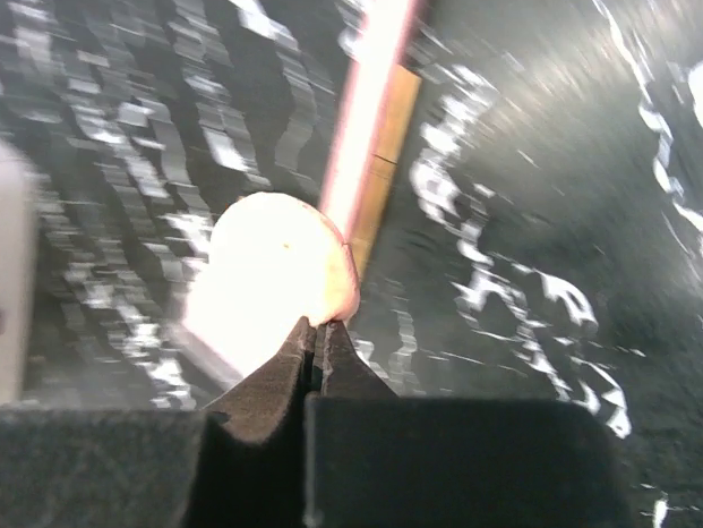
(1) From the camera, how far is pixel [172, 16]? Give it in centimetres.
Solution: 28cm.
(2) What's the front-to-back distance from the round salmon-pink puff at [275, 269] to pixel [178, 377], relative to the camera? Give it in centimetres.
Solution: 21cm.
(3) Does pixel [686, 477] appear deeper in the image than pixel [146, 365]? (yes/no)
Solution: No.
(4) Checking: how far is the thin pink-and-yellow stick at [379, 94] from my camera right now? Give it in centimetres.
Solution: 22cm.
(5) In this photo, does pixel [133, 288] lie less than 20cm from the point the shot was taken from? (yes/no)
Solution: No.
